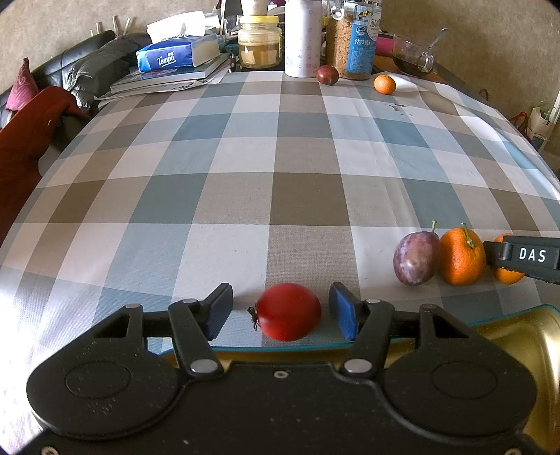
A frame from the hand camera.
The spot at pixel [119, 273] has a depth from the camera of 7 inches.
The depth of the spot at pixel [174, 220] is 8 inches.
Of the two, the spot at pixel [247, 306] and the spot at pixel [337, 131], the one nearest the camera is the spot at pixel [247, 306].
When the spot at pixel [263, 222] and the spot at pixel [448, 282] are compared by distance to the camera, the closer is the spot at pixel [448, 282].
Along the camera's viewing axis, the spot at pixel [399, 92] is 15 inches out.
The estimated distance from the spot at pixel [263, 222] to the spot at pixel [448, 282] is 6 inches.
